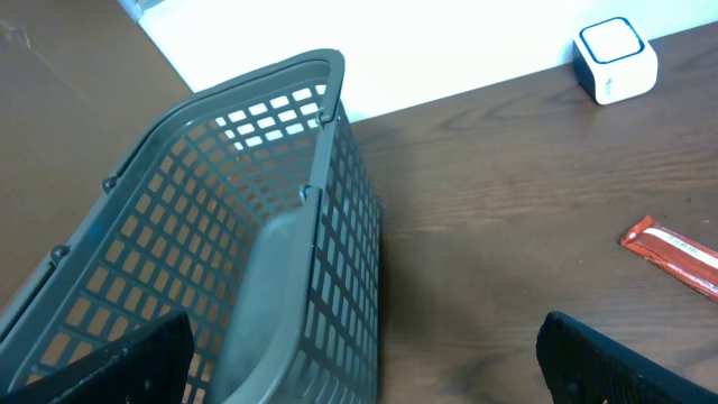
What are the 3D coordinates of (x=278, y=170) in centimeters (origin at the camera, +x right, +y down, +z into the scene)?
(-13.6, -5.2, 60.0)

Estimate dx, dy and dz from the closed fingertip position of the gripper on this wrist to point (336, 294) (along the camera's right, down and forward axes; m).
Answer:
(-0.021, 0.045, 0.216)

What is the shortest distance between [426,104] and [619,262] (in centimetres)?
47.4

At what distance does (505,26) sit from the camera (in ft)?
2.155

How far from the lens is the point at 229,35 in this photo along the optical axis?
0.721 metres

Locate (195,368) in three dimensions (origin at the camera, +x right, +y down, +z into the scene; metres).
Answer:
(-0.217, 0.218, 0.472)

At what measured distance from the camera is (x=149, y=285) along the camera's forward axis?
0.430m

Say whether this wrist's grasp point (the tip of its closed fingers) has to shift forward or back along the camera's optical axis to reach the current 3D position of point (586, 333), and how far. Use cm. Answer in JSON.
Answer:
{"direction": "back", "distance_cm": 1.8}

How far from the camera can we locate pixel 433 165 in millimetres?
646

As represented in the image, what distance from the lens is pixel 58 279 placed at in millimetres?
338

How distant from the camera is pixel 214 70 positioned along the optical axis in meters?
0.781

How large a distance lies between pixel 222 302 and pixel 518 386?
16.25 inches

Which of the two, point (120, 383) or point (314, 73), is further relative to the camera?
point (314, 73)

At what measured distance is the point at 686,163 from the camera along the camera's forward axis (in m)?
0.473

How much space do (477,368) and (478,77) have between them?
21.90 inches

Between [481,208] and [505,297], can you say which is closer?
[505,297]

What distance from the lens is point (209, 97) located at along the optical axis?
1.643 feet

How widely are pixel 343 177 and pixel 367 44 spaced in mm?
427

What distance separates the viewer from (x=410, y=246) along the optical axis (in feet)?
1.809

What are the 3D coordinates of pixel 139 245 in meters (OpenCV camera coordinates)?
(-0.263, 0.051, 0.428)

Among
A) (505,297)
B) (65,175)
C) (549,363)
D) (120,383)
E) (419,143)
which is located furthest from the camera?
(419,143)

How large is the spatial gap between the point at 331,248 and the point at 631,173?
0.442 m

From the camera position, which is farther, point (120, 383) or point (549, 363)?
point (549, 363)

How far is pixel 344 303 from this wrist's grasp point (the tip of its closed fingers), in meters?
0.247

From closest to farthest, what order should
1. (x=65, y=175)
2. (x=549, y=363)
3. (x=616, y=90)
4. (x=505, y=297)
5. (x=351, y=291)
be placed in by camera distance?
(x=549, y=363), (x=351, y=291), (x=505, y=297), (x=65, y=175), (x=616, y=90)

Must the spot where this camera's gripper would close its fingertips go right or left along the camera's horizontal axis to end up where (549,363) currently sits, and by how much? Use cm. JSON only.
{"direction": "right", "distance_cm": 4.8}

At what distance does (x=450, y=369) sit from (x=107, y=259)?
398 millimetres
